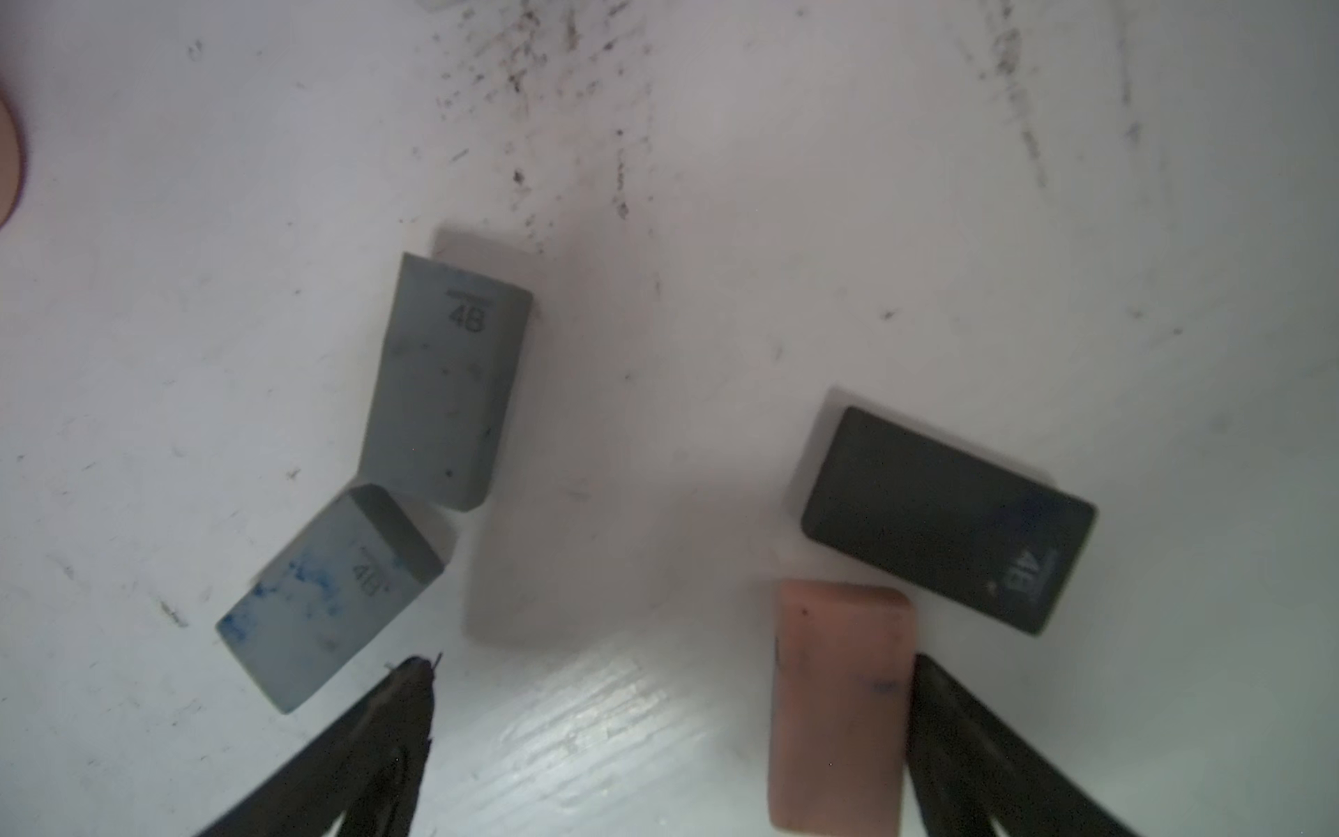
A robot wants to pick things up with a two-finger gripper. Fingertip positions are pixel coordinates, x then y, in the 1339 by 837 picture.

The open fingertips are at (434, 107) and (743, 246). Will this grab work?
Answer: No

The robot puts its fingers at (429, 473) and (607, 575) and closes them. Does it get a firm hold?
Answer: No

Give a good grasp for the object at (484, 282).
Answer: [[352, 352], [560, 419]]

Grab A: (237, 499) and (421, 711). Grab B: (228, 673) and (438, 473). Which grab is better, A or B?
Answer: A

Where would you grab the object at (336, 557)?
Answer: [[273, 507], [409, 680]]

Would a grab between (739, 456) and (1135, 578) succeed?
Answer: Yes

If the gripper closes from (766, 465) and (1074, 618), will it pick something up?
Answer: Yes

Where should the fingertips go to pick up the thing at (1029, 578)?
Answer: [[787, 423], [1080, 603]]

